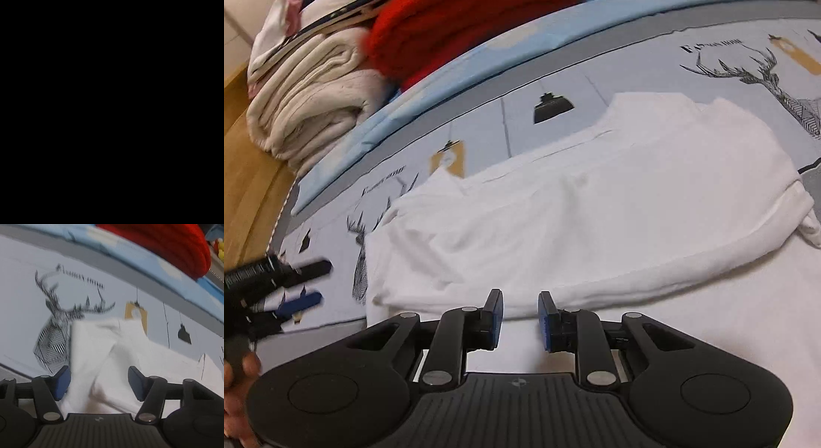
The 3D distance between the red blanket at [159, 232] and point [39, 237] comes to 18.2 inches.
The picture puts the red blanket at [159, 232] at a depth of 21.4 inches.
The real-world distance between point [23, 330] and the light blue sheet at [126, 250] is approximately 17.6 inches.
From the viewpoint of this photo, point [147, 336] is 14.3 inches away.
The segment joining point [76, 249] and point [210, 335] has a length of 21.1 inches.
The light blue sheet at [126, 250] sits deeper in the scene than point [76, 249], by 3.7 inches.
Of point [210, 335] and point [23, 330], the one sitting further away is point [210, 335].
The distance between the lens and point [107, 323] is 11.5 inches.
